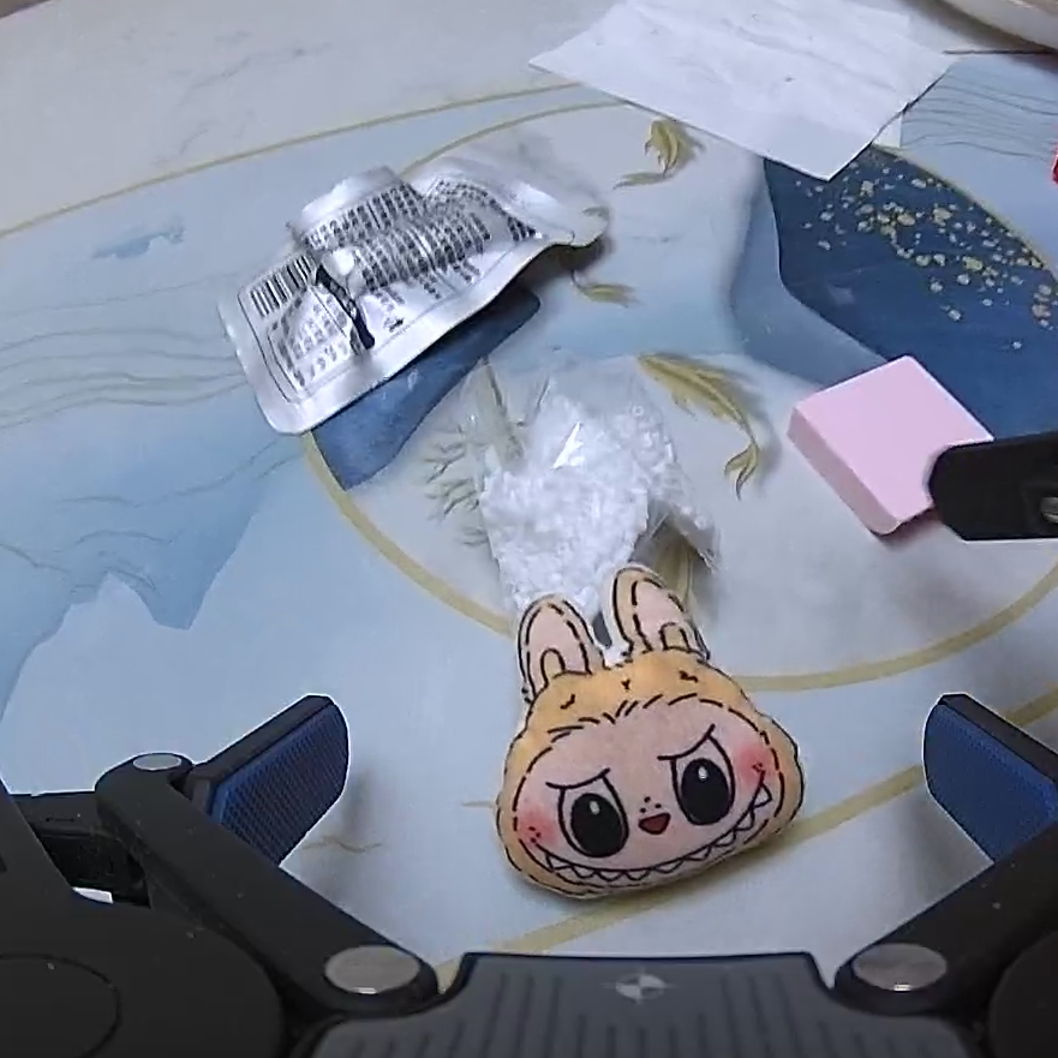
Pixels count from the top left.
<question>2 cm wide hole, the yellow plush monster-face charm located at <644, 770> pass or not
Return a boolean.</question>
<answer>false</answer>
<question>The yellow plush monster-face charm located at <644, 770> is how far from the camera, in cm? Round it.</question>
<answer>about 14 cm</answer>
